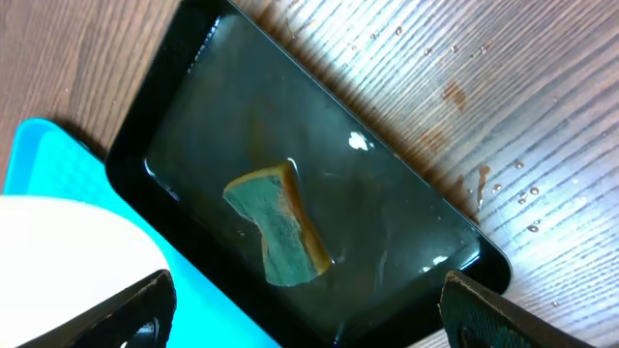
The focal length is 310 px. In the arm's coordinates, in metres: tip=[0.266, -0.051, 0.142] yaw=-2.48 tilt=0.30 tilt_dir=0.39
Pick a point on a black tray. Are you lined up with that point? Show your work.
Black tray: at (233, 112)
Spot straight below the gripper: (365, 154)
Error right in the image ~ -0.106 m
Error up in the image ~ 0.024 m
Image right, in the arm's axes = (cos(yaw), sin(yaw)) = (cos(-2.48), sin(-2.48)) = (-0.789, -0.614)
Image up, in the arm's axes = (-sin(yaw), cos(yaw)) = (0.614, -0.789)
Move = error right * image right + error up * image up = -0.106 * (-0.789, -0.614) + 0.024 * (0.614, -0.789) = (0.098, 0.046) m
Target = tip + move = (0.266, -0.051) + (0.098, 0.046) = (0.364, -0.005) m
Distance to move = sqrt(0.098**2 + 0.046**2) = 0.108 m
Lined up (within 0.02 m)? 0.108 >= 0.02, so no
